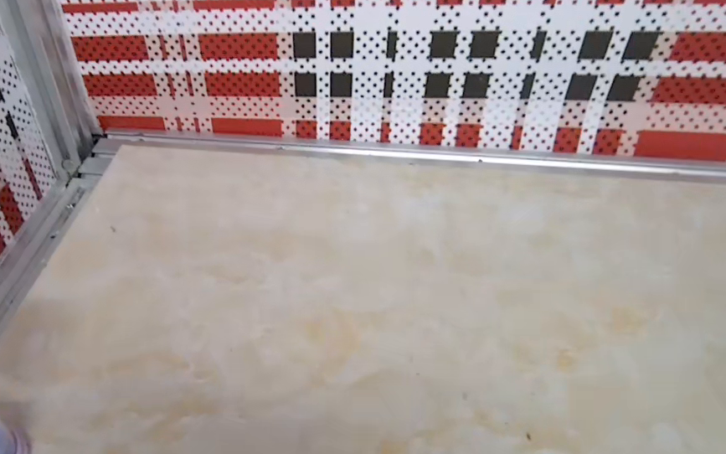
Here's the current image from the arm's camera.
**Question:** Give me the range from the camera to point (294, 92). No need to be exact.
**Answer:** 20 inches

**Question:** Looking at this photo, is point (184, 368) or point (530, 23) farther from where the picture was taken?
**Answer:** point (530, 23)

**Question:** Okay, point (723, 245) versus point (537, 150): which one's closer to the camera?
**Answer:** point (723, 245)

